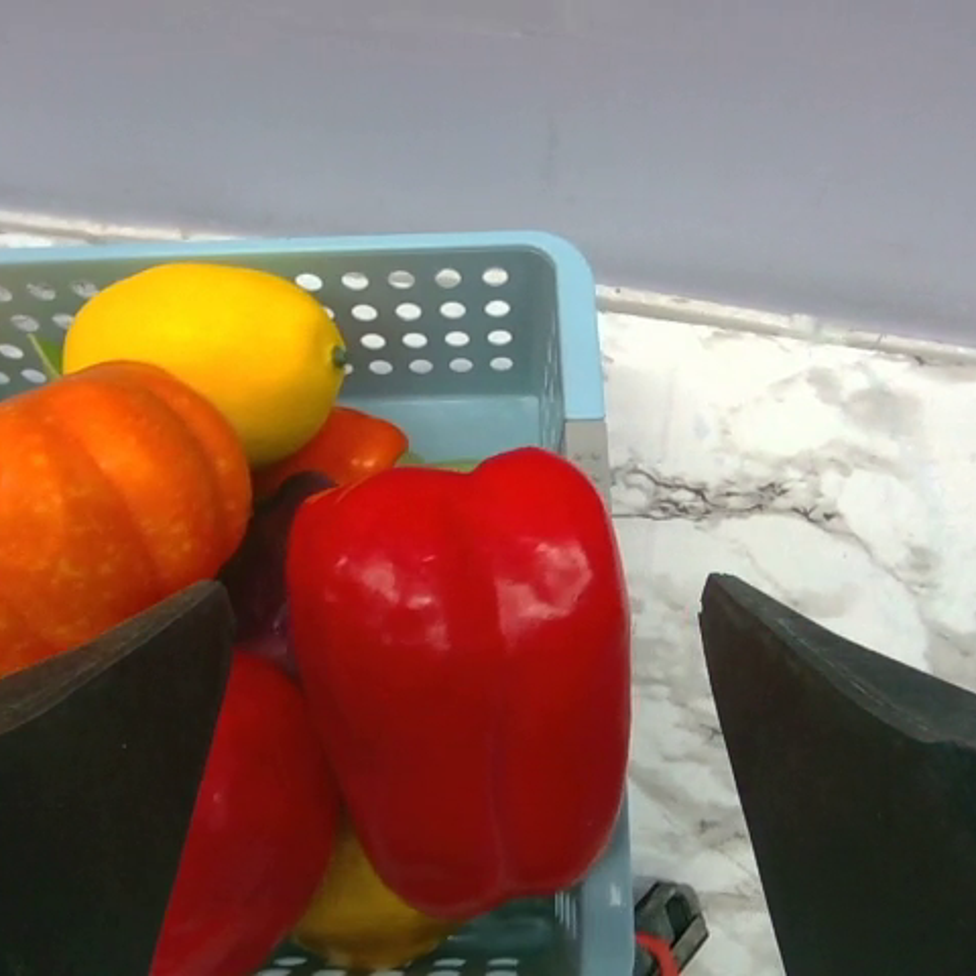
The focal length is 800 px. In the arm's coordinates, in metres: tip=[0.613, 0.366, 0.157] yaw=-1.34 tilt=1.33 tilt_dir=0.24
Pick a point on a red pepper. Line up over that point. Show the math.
Red pepper: at (460, 608)
Where the gripper would land: (462, 597)
Error right in the image ≈ -0.001 m
Error up in the image ≈ -0.003 m
Image right, in the arm's axes = (cos(yaw), sin(yaw)) = (cos(-1.34), sin(-1.34)) = (0.229, -0.973)
Image up, in the arm's axes = (-sin(yaw), cos(yaw)) = (0.973, 0.229)
Move = error right * image right + error up * image up = -0.001 * (0.229, -0.973) + (-0.003) * (0.973, 0.229) = (-0.003, 0.000) m
Target = tip + move = (0.613, 0.366) + (-0.003, 0.000) = (0.610, 0.366) m
Length of the move = sqrt((-0.003)^2 + 0.000^2) = 0.003 m
Already lined up (within 0.02 m)? 0.003 < 0.02, so yes
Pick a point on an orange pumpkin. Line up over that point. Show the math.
Orange pumpkin: at (9, 533)
Where the gripper would land: (462, 597)
Error right in the image ≈ -0.083 m
Error up in the image ≈ 0.010 m
Image right, in the arm's axes = (cos(yaw), sin(yaw)) = (cos(-1.34), sin(-1.34)) = (0.229, -0.973)
Image up, in the arm's axes = (-sin(yaw), cos(yaw)) = (0.973, 0.229)
Move = error right * image right + error up * image up = -0.083 * (0.229, -0.973) + 0.010 * (0.973, 0.229) = (-0.009, 0.083) m
Target = tip + move = (0.613, 0.366) + (-0.009, 0.083) = (0.604, 0.449) m
Length of the move = sqrt((-0.009)^2 + 0.083^2) = 0.083 m
Already lined up (within 0.02 m)? 0.083 >= 0.02, so no
